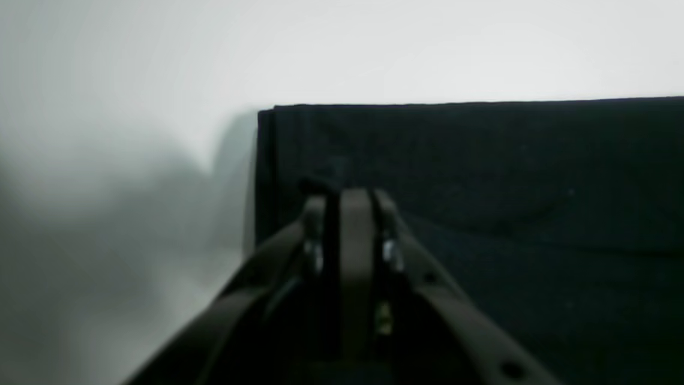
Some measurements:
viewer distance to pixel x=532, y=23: 22.6 centimeters
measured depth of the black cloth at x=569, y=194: 19.3 centimeters
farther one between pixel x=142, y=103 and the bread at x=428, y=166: Bread not found
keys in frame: No
